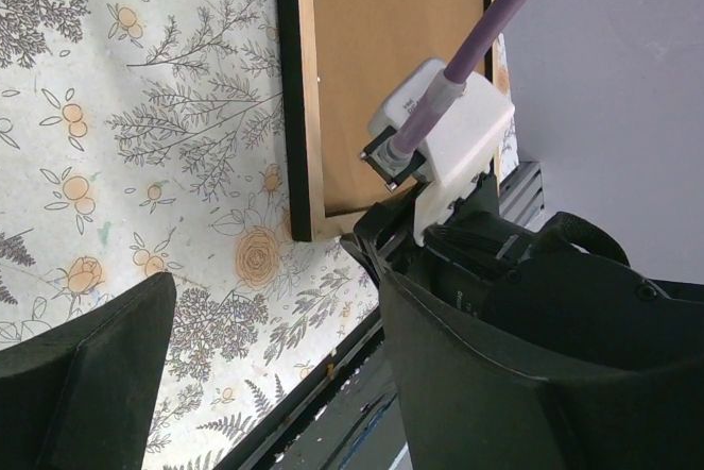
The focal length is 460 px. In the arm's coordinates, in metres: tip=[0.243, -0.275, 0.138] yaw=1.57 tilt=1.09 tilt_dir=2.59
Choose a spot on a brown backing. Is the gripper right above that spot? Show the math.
Brown backing: pixel (397, 7)
Where the gripper would land: (110, 251)
Error right in the image ~ 0.241 m
Error up in the image ~ 0.196 m
Image right, in the arm's axes = (cos(yaw), sin(yaw)) = (cos(1.57), sin(1.57)) = (0.001, 1.000)
Image up, in the arm's axes = (-sin(yaw), cos(yaw)) = (-1.000, 0.001)
Move = error right * image right + error up * image up = 0.241 * (0.001, 1.000) + 0.196 * (-1.000, 0.001) = (-0.196, 0.241) m
Target = tip + move = (0.243, -0.275) + (-0.196, 0.241) = (0.047, -0.034) m
Length of the move = sqrt((-0.196)**2 + 0.241**2) = 0.311 m
Lined up (within 0.02 m)? 0.311 >= 0.02, so no
